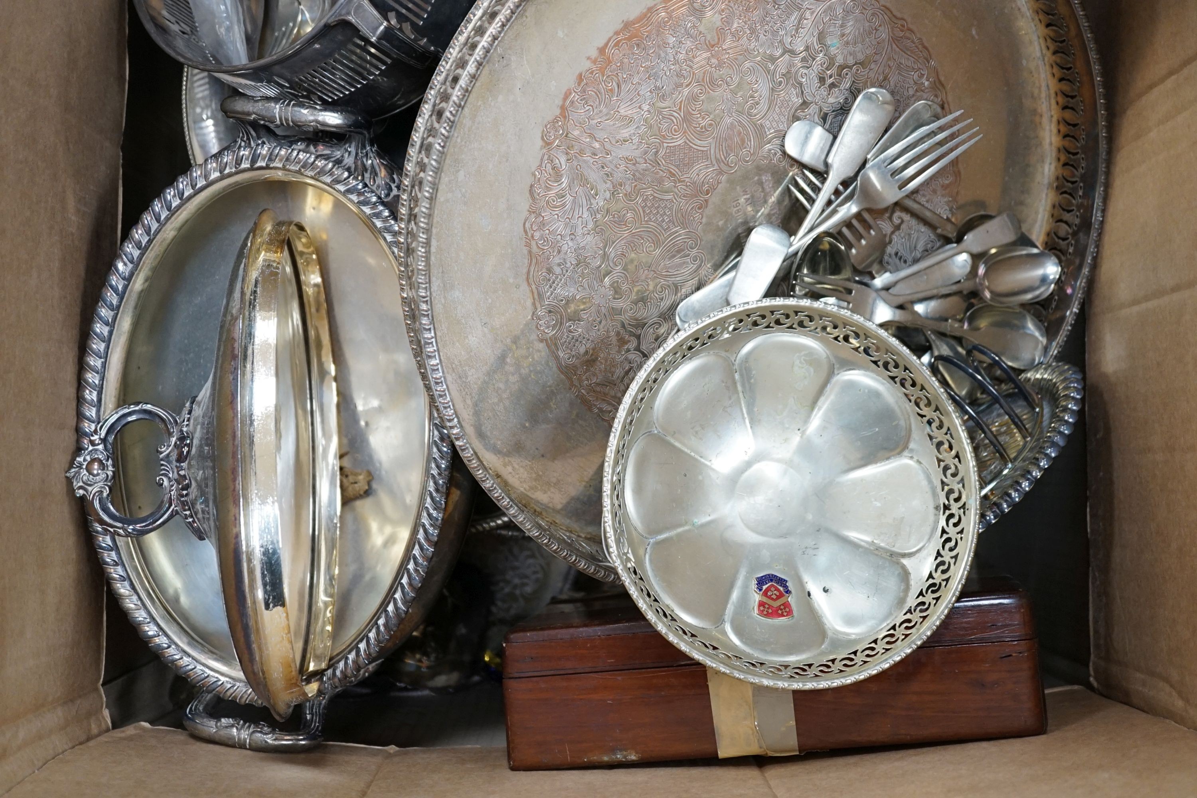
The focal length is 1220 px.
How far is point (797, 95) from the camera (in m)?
0.67
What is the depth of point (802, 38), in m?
0.66
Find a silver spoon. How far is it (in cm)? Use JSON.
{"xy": [1002, 278], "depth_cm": 64.9}
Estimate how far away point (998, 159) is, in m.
0.69
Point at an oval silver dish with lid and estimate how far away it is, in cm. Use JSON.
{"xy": [370, 428], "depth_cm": 75.5}
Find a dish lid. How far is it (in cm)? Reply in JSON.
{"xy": [274, 462], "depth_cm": 59.5}
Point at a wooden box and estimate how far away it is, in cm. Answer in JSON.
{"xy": [666, 692], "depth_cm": 64.8}
